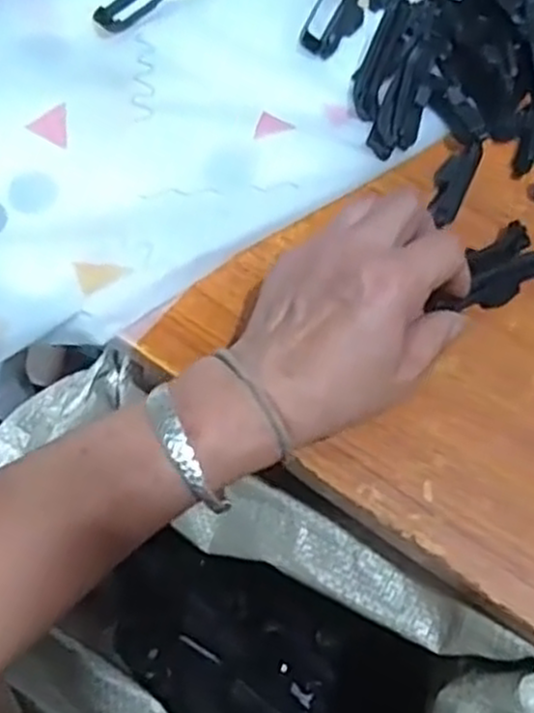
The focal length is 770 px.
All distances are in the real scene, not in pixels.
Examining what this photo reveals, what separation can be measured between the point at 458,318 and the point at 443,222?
73 mm

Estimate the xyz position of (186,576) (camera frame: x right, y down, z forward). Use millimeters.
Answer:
(-70, 192, 692)

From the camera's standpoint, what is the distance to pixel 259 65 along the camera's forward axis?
1.526 ft

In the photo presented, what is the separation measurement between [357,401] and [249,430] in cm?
4.9

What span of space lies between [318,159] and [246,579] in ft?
1.355

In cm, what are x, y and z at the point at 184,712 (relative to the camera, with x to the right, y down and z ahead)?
(-6.5, 28.3, 63.8)

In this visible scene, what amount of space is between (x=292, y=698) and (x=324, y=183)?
1.384ft

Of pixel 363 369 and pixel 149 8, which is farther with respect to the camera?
pixel 149 8

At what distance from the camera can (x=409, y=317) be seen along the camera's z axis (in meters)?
0.343

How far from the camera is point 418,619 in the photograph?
0.434m

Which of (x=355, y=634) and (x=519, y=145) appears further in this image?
(x=355, y=634)

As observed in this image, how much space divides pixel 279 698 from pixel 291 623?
2.39 inches

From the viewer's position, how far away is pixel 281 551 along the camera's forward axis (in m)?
0.463

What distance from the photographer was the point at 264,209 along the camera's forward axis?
1.425 feet

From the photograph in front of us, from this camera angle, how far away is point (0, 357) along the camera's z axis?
0.443m

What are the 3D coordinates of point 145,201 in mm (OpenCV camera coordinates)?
(-70, -89, 436)

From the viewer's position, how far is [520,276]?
1.364 feet

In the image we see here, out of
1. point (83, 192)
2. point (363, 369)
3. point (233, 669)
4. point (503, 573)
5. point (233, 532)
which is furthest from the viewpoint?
point (233, 669)

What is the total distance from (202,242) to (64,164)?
0.328ft

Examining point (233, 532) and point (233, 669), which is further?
point (233, 669)

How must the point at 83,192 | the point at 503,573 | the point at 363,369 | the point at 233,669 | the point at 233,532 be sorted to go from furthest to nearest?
the point at 233,669 > the point at 233,532 > the point at 83,192 > the point at 503,573 > the point at 363,369

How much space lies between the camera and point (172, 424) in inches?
12.93

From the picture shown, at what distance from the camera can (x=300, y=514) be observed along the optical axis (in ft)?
1.521
